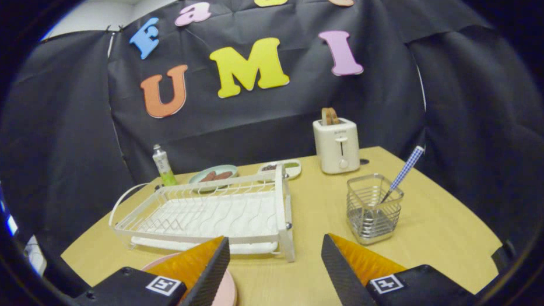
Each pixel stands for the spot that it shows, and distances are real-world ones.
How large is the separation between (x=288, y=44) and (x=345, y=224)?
2.931 ft

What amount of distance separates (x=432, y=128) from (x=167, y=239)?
1.146 m

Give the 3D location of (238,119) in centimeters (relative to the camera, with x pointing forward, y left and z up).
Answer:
(87.6, 15.8, 18.3)

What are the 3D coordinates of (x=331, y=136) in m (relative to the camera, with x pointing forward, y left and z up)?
(0.531, -0.174, 0.057)

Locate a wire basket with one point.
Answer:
(374, 208)

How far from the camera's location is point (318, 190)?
0.491 metres

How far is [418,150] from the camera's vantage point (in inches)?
8.28

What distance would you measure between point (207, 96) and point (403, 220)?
943mm

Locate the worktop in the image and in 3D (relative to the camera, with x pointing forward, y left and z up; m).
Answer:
(306,295), at (0.174, -0.045, -0.216)

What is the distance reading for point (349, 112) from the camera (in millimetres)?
839

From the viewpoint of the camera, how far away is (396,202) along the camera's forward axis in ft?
0.736

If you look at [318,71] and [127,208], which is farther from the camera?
[318,71]

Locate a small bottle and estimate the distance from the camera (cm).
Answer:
(164,166), 66.1 cm

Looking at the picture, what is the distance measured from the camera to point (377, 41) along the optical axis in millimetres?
688

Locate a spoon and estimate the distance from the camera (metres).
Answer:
(404, 172), 0.227 metres

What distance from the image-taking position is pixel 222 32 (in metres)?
0.755

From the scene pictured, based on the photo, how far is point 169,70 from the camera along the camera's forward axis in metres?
0.811

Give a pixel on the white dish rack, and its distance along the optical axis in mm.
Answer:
(207, 217), 428 mm

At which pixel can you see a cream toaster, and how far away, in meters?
(336,144), 0.533 meters

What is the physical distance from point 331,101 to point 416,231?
0.743 meters

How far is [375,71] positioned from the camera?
0.756 metres

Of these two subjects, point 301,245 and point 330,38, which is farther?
point 330,38
